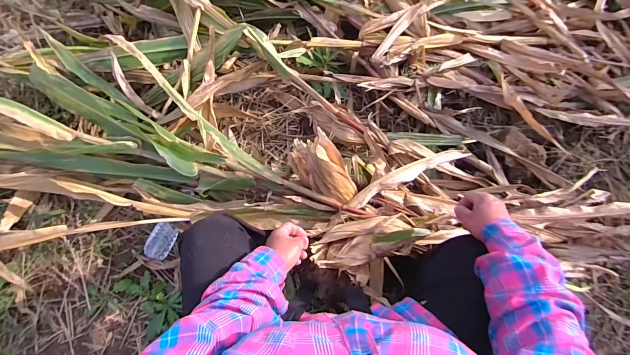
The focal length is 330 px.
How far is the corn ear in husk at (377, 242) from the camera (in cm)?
66.1
